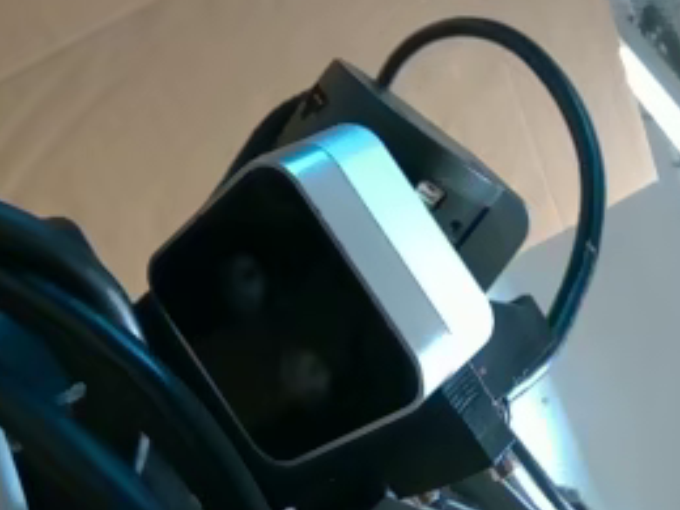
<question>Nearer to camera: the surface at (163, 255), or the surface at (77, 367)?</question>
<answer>the surface at (77, 367)</answer>
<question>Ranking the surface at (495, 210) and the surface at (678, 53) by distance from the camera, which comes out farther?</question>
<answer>the surface at (678, 53)</answer>
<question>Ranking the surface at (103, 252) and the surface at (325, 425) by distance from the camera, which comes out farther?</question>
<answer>the surface at (103, 252)</answer>
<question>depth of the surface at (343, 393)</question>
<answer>about 128 mm</answer>
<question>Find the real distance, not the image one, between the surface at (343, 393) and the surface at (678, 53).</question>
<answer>about 3719 mm</answer>
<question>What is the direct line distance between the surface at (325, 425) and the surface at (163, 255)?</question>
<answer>about 38 mm</answer>
